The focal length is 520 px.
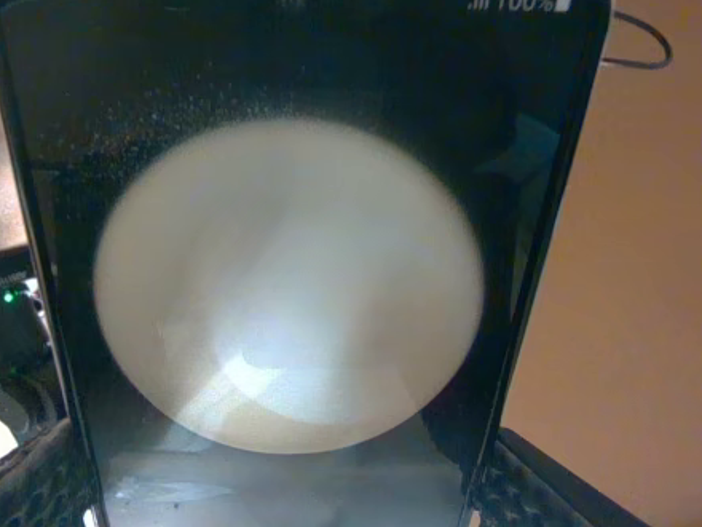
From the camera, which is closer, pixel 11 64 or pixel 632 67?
pixel 11 64

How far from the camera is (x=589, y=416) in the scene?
0.813 meters

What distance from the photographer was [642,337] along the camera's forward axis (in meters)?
0.777

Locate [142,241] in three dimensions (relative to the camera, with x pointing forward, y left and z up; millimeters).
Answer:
(67, 28, 3)

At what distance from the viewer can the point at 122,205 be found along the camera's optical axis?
6.5cm

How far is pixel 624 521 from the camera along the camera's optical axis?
0.066m

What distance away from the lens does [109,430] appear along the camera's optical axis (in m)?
0.082

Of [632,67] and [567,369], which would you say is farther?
[567,369]

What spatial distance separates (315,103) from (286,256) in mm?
20

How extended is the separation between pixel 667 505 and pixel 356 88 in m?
0.953

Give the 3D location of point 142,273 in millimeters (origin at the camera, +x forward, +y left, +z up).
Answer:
(69, 29, -1)

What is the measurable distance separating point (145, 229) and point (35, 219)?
0.016 m

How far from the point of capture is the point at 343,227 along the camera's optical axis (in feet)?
0.224

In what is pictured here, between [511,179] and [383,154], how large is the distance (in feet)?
0.055

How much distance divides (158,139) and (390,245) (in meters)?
0.033

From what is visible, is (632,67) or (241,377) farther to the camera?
(632,67)

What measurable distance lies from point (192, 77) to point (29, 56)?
0.77 inches

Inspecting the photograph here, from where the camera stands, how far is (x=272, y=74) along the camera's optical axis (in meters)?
0.061

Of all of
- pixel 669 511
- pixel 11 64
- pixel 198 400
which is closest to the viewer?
pixel 11 64

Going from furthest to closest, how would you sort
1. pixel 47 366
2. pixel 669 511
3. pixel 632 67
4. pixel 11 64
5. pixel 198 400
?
pixel 669 511 → pixel 632 67 → pixel 47 366 → pixel 198 400 → pixel 11 64

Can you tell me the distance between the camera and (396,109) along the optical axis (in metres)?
0.064

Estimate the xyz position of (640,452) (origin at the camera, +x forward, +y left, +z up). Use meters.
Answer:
(0.804, -0.422, -0.278)

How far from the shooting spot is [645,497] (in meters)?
0.812
